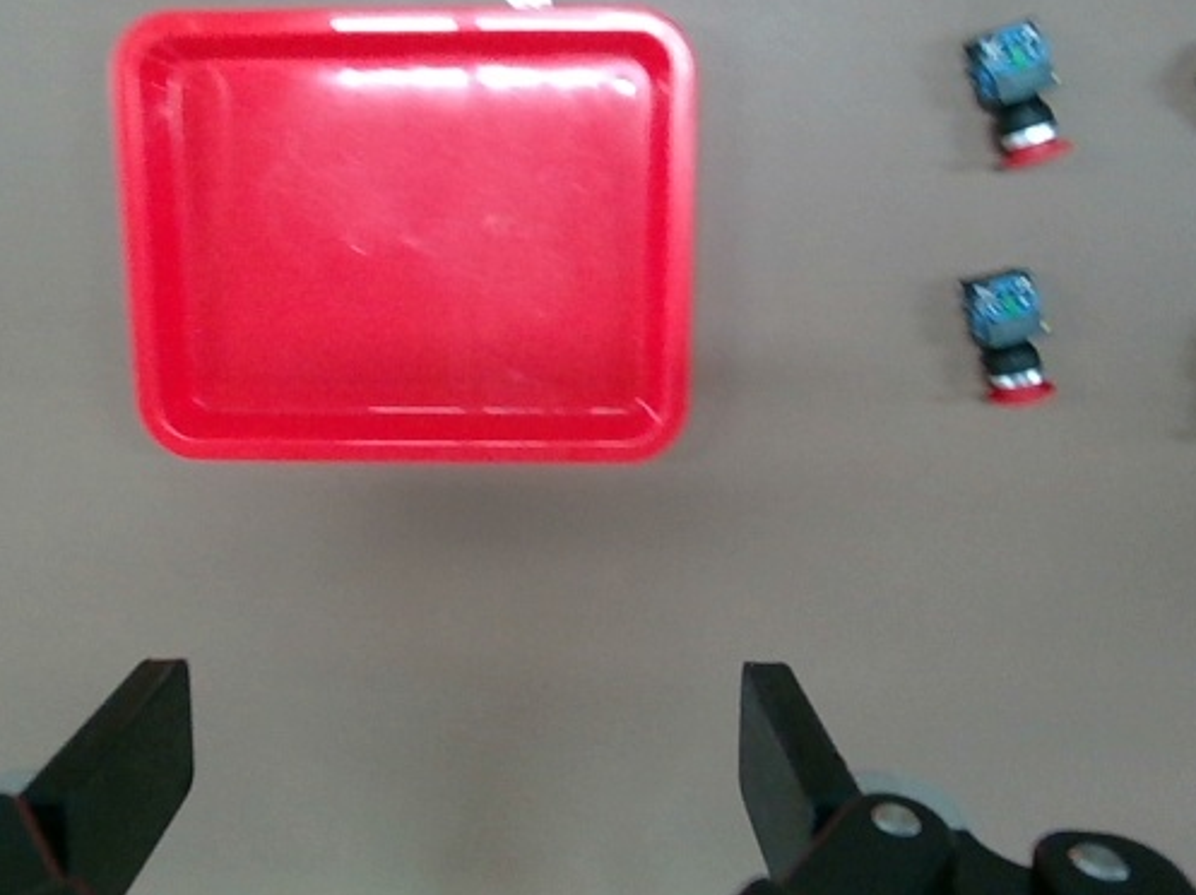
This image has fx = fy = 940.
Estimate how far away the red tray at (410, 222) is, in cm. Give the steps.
Actual size ≈ 32.8 cm
Edge pixels: (126, 235), (689, 235)
Apparent size = 689 - 126 = 563 px
Depth = focal length × actual size / apparent size = 940 × 32.8 / 563 = 54.8 cm
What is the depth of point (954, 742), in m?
0.62
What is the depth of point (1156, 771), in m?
0.62
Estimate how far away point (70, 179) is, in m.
0.57
